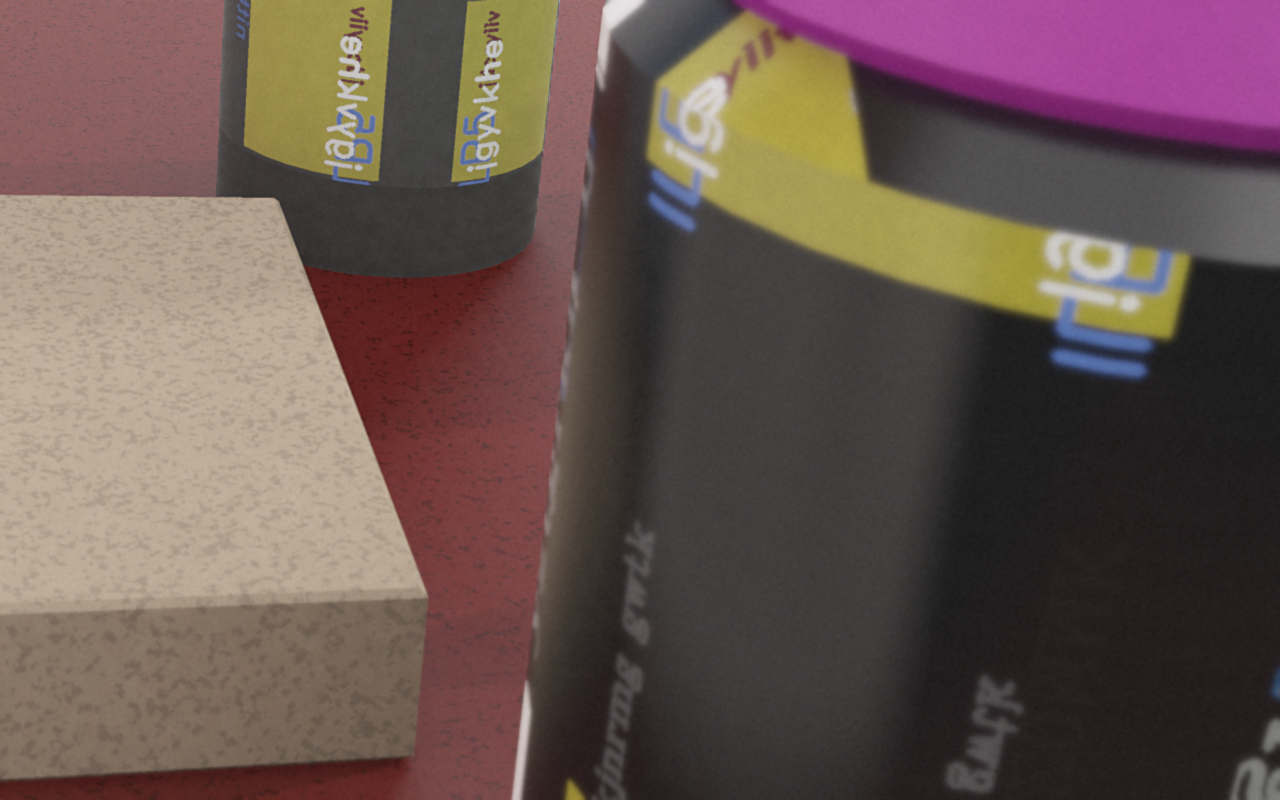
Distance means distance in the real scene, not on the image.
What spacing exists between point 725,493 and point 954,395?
0.060 ft

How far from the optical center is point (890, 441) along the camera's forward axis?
142 mm

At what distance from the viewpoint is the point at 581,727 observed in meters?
0.169

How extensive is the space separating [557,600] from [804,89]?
47mm

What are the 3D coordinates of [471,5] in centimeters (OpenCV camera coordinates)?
(-2.5, -5.9, 35.8)

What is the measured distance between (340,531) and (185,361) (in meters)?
0.044

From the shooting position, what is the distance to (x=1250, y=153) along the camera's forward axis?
0.135m

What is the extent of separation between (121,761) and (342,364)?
0.348 ft

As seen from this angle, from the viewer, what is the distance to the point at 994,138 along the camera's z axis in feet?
0.447

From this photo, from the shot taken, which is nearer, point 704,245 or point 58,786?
point 704,245

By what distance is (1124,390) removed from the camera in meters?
0.136

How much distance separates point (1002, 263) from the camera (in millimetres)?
135

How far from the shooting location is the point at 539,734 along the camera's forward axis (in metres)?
0.177

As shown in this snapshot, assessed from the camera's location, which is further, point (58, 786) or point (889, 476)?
point (58, 786)

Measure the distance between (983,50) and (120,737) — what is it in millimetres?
143

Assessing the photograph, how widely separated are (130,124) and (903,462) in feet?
0.994

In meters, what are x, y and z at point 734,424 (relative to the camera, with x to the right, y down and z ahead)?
(0.006, 0.002, 0.149)

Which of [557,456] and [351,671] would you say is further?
[351,671]

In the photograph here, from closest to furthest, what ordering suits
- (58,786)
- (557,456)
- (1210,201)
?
1. (1210,201)
2. (557,456)
3. (58,786)

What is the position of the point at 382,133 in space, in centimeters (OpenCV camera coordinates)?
(-3.9, -4.0, 36.3)

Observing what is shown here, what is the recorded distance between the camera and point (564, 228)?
0.401 meters

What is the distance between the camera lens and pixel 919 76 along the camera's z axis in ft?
0.454

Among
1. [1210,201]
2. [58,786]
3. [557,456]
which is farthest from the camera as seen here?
[58,786]
